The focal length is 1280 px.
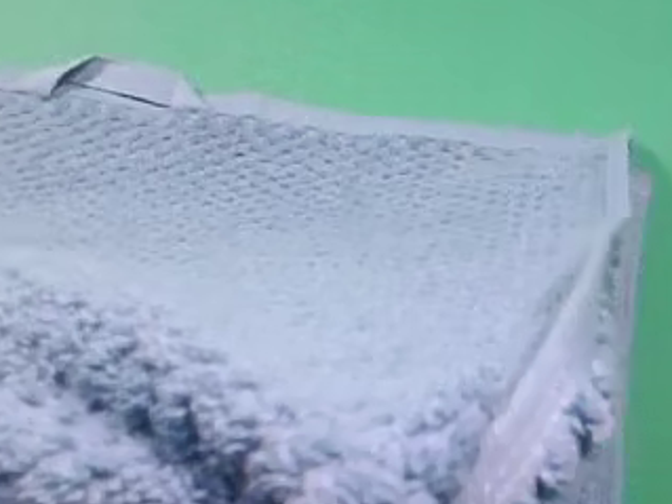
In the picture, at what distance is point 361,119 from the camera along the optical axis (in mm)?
497

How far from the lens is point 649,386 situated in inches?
17.13

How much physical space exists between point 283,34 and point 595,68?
12.4 centimetres

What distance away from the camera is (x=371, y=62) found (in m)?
0.516

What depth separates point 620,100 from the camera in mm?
493

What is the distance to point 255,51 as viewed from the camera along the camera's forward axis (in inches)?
20.62

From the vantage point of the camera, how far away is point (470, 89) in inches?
19.87

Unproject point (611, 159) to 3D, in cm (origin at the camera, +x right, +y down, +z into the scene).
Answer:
(10.0, -3.3, 47.2)

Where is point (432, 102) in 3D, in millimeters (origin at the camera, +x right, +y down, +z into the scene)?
(37, -57, 503)

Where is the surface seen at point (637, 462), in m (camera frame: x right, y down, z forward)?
(0.101, 0.070, 0.423)

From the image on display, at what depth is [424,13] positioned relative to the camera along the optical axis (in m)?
0.524

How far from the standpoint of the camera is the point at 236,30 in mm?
529

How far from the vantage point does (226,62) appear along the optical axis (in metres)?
0.523
